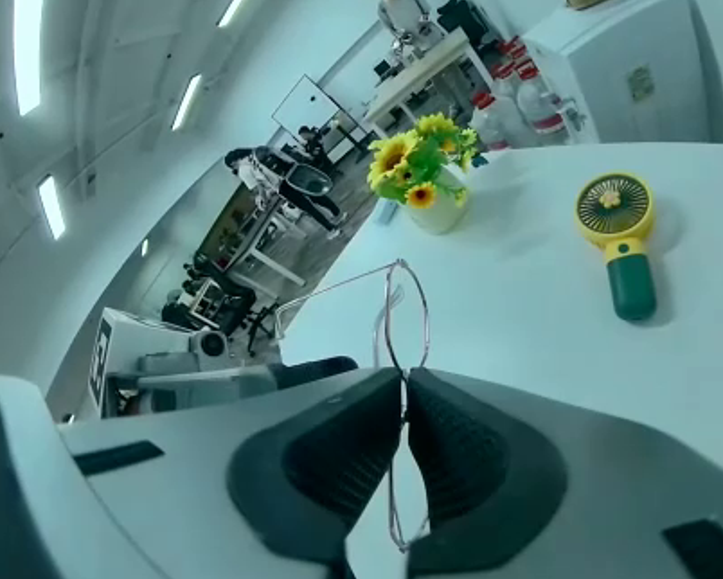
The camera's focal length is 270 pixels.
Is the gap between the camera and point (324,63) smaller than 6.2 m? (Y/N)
Y.
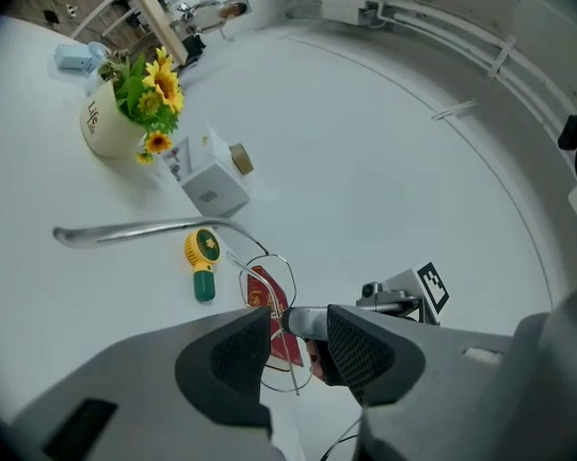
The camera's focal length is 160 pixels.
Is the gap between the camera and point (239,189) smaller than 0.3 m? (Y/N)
N.
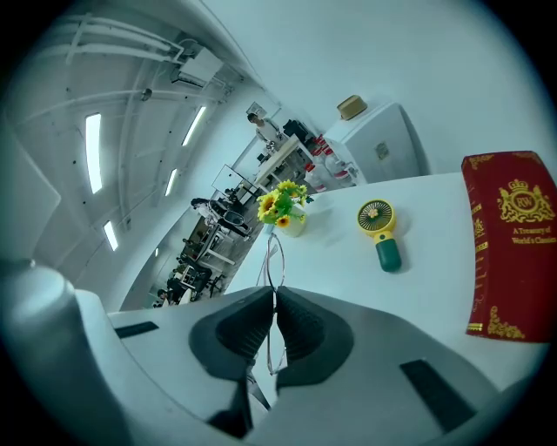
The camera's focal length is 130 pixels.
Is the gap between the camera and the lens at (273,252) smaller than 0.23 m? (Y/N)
N.
